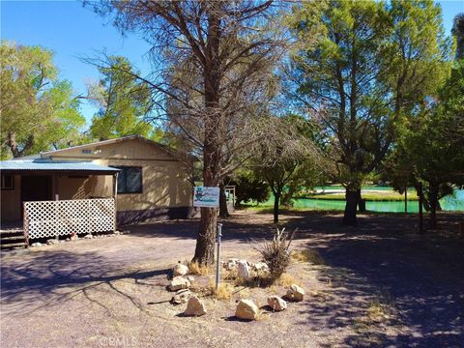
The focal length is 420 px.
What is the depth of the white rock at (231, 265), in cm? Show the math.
Endpoints: (224, 264), (237, 264)
Actual span ≈ 26.5 cm
Apparent span = 237 - 224 = 13 px
Depth = focal length · actual span / apparent span = 420 · 26.5 / 13 = 856.2 cm
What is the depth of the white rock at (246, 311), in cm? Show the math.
Endpoints: (235, 310), (259, 310)
Actual span ≈ 32.2 cm
Apparent span = 259 - 235 = 24 px
Depth = focal length · actual span / apparent span = 420 · 32.2 / 24 = 563.5 cm
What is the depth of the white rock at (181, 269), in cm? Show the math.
Endpoints: (172, 269), (188, 269)
Actual span ≈ 30.6 cm
Apparent span = 188 - 172 = 16 px
Depth = focal length · actual span / apparent span = 420 · 30.6 / 16 = 803.2 cm
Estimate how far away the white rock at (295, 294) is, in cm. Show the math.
Endpoints: (286, 292), (305, 292)
Actual span ≈ 28.8 cm
Apparent span = 305 - 286 = 19 px
Depth = focal length · actual span / apparent span = 420 · 28.8 / 19 = 636.6 cm
